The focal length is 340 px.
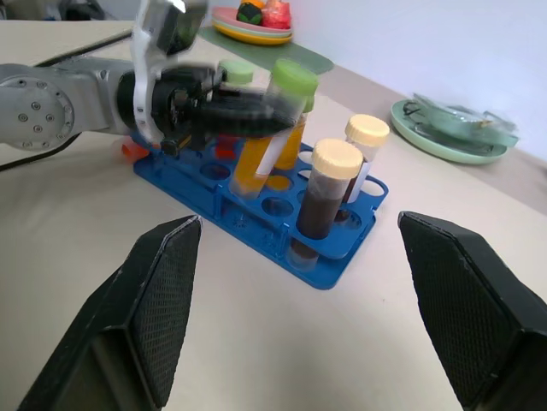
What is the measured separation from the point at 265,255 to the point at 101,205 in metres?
0.16

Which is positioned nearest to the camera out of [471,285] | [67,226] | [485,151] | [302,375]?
[471,285]

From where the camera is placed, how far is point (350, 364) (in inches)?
9.50

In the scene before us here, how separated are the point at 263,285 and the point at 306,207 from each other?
0.07 m

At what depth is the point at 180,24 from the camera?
229 mm

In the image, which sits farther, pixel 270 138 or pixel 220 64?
pixel 220 64

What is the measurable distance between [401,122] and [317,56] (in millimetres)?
346

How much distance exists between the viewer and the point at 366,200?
1.071 ft

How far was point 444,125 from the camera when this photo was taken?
0.56 m

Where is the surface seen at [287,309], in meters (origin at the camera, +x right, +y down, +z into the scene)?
(0.013, 0.082, 0.268)

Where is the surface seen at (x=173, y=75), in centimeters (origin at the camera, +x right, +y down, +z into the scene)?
(-7.3, -9.7, 25.0)

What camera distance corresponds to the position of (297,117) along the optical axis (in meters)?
0.26

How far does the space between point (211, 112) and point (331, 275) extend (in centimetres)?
16.7

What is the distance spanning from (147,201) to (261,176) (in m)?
0.12

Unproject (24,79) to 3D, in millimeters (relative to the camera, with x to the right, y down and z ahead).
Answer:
(-173, -88, 232)

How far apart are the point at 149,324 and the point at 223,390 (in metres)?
0.17

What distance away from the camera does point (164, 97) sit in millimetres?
245

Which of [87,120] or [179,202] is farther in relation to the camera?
[179,202]

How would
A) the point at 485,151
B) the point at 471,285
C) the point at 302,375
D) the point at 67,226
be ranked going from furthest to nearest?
1. the point at 485,151
2. the point at 67,226
3. the point at 302,375
4. the point at 471,285

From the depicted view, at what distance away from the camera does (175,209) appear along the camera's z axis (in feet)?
1.08

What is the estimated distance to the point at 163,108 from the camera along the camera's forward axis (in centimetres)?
24.7

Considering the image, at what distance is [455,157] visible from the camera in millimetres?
534

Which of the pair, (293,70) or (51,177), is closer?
(293,70)
